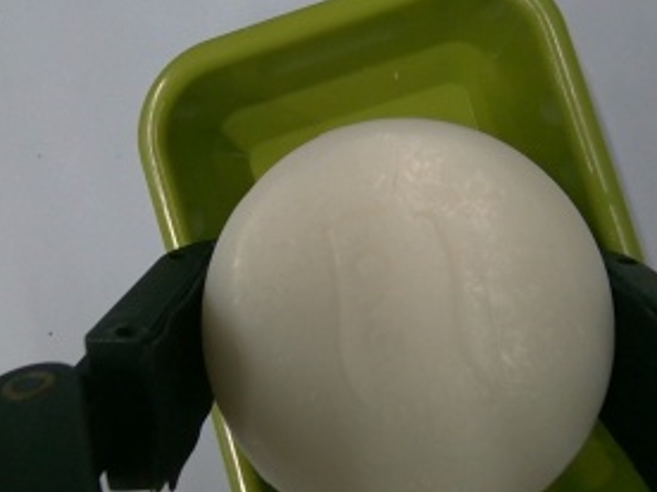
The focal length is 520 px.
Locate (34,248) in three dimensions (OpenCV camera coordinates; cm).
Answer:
(-8.6, 0.1, 15.3)

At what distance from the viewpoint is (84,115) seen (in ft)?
0.50

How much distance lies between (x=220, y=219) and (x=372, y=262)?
0.06 meters

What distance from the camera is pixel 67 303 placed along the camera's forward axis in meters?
0.15

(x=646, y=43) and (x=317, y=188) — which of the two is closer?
(x=317, y=188)

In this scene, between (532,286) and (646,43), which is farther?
(646,43)

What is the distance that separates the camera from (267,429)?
0.07 meters

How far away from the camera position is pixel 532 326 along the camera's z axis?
7.1cm

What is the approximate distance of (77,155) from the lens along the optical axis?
15.2cm

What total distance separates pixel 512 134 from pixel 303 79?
5.1 centimetres

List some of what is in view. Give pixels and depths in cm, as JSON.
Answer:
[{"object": "round white soap", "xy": [405, 317], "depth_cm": 7.2}, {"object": "green soap dish", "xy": [198, 129], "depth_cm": 11.8}]

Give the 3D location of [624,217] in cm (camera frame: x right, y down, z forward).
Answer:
(5.9, -0.6, 10.1)

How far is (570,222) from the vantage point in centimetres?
7.5

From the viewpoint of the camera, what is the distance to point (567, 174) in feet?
0.35

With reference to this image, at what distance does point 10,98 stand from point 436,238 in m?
0.14

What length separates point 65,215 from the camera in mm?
152

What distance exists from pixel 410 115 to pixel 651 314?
76mm

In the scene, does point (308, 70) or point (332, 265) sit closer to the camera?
point (332, 265)
